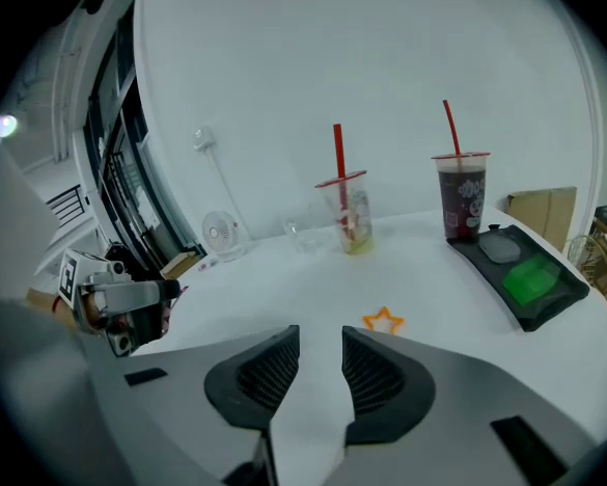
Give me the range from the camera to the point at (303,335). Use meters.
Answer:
0.175 m, roughly.
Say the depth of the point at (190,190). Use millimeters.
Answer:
It's roughly 713 mm from the lens.
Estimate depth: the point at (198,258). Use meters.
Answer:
0.888 m or so.
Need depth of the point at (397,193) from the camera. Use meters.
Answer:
Its depth is about 0.453 m.
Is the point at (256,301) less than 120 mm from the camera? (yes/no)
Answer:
no
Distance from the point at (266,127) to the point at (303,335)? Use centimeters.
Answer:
I'd say 62.0 cm.
